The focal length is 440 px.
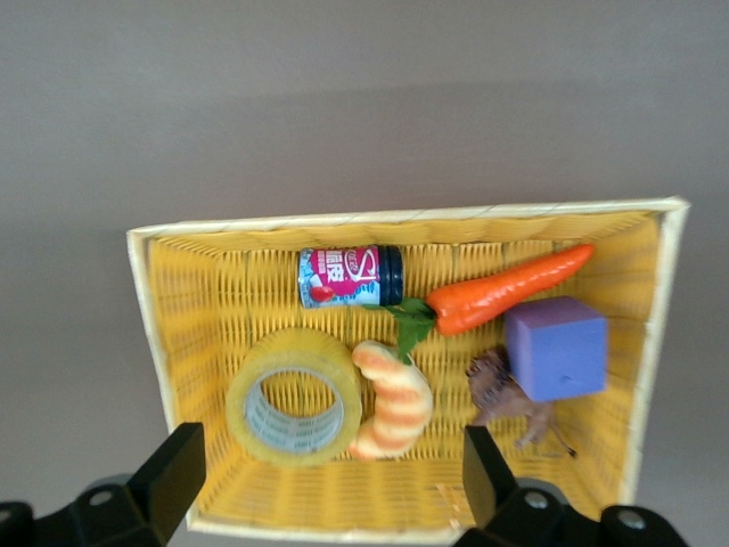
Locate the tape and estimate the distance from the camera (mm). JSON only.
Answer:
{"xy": [294, 396], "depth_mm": 415}

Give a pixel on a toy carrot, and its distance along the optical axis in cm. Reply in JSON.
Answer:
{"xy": [501, 295], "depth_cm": 35.2}

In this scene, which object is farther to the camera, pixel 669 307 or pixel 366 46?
pixel 669 307

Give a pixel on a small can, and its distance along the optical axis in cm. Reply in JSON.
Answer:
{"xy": [350, 278], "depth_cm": 32.9}

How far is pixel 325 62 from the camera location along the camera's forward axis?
335 mm

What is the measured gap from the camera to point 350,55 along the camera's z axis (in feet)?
1.093

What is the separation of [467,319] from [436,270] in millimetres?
51

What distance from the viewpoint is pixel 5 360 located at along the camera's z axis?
16.01 inches

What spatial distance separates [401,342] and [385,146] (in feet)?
0.532

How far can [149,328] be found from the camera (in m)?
0.329

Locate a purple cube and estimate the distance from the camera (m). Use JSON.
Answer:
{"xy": [554, 348], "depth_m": 0.336}

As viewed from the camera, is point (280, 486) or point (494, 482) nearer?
point (494, 482)

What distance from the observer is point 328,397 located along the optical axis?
16.37 inches

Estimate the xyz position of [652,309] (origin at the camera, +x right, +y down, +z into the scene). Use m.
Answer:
(0.214, 0.026, 0.329)

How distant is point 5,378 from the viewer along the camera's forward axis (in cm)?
41.2

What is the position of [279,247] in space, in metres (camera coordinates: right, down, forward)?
(-0.071, -0.022, 0.359)

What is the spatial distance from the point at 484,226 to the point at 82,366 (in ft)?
1.252

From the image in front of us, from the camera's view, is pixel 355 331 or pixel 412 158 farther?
pixel 355 331

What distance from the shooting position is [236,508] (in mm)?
406

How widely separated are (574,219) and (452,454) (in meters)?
0.253

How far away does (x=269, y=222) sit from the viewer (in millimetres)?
300
